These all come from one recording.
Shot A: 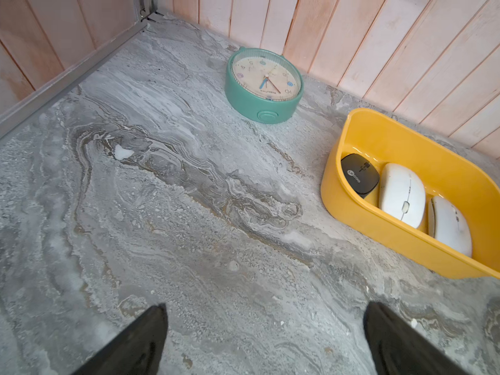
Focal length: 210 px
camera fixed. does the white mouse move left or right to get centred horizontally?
left

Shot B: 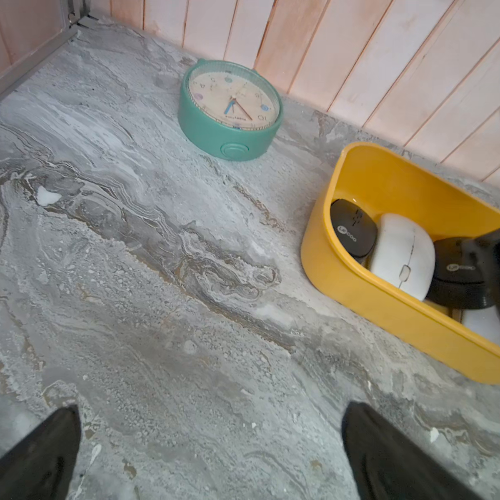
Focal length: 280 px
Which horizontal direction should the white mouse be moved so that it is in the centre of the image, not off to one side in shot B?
left

